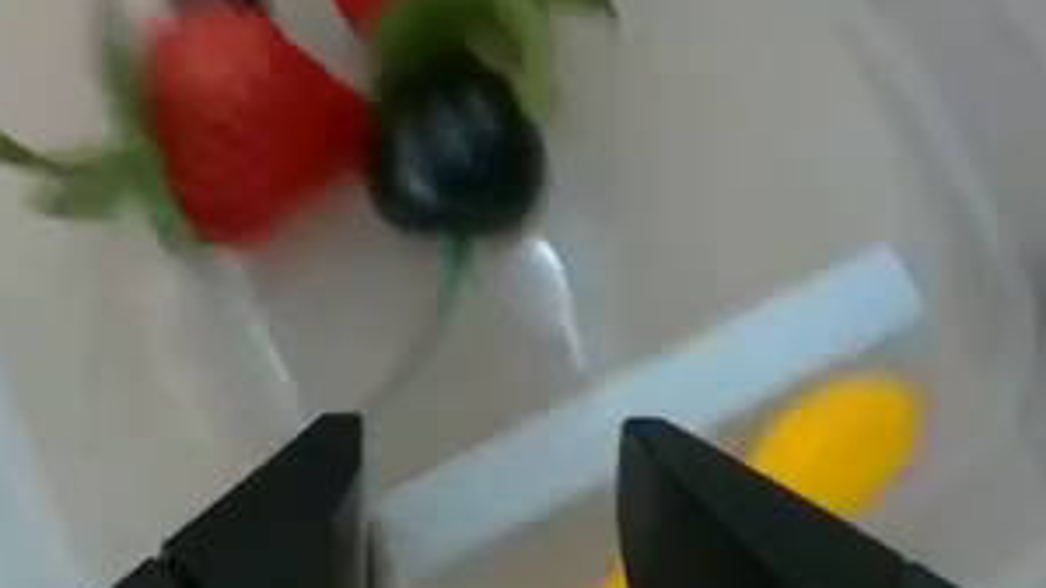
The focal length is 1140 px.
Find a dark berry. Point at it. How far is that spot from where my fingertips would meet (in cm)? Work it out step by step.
Where the fingertips would meet: at (496, 464), depth ≈ 11.0 cm
Dark berry: at (456, 152), depth ≈ 14.9 cm
Forward = object depth - fingertip depth = 14.9 - 11.0 = 3.9 cm
Right of the fingertips ≈ -0.2 cm
Down from the fingertips ≈ -3.4 cm
Distance = √(forward² + right² + down²) = √(3.9² + (-0.2)² + (-3.4)²) = 5.2 cm
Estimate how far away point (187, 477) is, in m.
0.171
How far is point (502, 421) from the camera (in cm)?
16.9
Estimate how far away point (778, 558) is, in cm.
7.4
